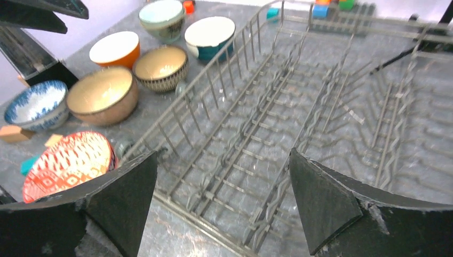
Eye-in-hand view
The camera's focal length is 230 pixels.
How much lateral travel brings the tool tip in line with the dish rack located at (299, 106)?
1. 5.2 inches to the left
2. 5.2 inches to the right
2
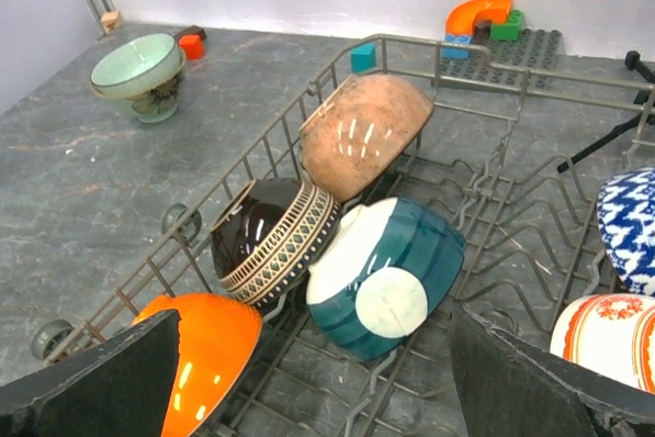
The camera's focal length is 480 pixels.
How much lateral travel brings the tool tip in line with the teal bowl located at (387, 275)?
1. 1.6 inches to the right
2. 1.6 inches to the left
1
